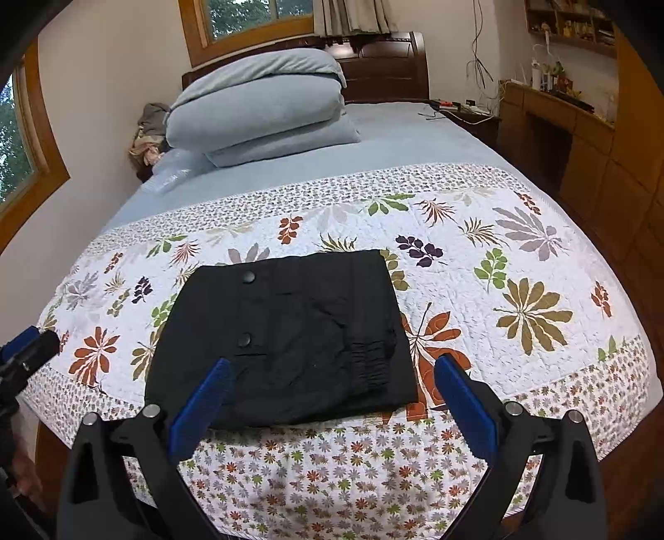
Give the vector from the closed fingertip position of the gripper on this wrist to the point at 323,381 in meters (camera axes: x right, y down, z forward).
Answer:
(-0.008, 0.056, 0.097)

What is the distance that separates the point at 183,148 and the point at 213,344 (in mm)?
945

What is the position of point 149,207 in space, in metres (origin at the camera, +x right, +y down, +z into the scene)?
(-0.741, -0.309, 0.807)

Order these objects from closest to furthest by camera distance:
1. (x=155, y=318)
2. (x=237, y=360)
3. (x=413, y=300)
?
(x=237, y=360), (x=413, y=300), (x=155, y=318)

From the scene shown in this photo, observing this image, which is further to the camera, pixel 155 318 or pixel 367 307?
pixel 155 318

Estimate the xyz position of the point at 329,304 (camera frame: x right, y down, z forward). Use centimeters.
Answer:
(-0.3, 2.3, 27.8)

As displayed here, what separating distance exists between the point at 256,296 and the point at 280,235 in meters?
0.271

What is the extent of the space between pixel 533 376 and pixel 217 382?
0.344 m

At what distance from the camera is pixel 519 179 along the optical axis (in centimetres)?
56.5

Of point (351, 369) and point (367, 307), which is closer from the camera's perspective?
point (351, 369)

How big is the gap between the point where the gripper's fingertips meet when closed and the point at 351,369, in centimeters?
11.0

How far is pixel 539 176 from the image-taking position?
1.357 m

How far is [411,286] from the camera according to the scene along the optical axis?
36.9cm

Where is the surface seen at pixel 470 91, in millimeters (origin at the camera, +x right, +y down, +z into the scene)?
(1103, -1518, 1364)

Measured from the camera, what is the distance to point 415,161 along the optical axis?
0.685m

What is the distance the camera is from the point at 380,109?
4.078 feet

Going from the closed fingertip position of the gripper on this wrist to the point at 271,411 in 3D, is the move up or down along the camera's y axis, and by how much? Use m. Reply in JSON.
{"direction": "down", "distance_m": 0.079}

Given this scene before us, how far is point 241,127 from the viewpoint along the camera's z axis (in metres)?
0.762

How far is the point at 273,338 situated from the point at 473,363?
0.793 ft

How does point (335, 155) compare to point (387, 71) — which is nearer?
point (335, 155)

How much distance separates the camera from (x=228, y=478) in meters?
0.219

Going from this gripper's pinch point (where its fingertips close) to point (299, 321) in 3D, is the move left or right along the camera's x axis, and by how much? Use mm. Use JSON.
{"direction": "left", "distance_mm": 36}

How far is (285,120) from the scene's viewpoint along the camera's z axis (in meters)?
0.767

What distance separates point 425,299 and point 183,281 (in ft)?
1.550

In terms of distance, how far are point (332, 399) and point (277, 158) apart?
915 millimetres

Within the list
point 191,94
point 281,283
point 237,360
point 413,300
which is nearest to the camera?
point 237,360

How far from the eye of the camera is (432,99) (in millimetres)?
1423
